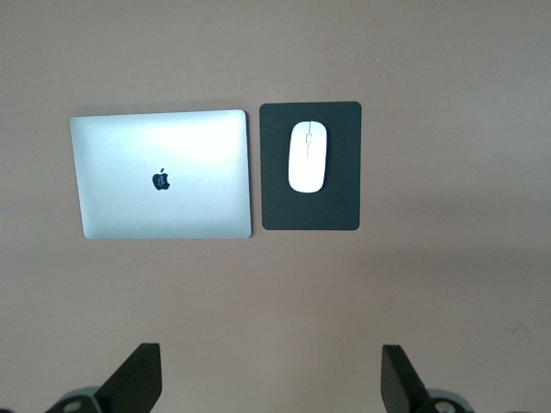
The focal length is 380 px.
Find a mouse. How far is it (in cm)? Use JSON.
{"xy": [309, 136], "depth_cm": 59.3}
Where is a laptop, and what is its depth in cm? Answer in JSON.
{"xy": [161, 175], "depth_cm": 63.0}
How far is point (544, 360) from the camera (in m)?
0.642
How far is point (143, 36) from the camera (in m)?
0.598
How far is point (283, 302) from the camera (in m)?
0.661
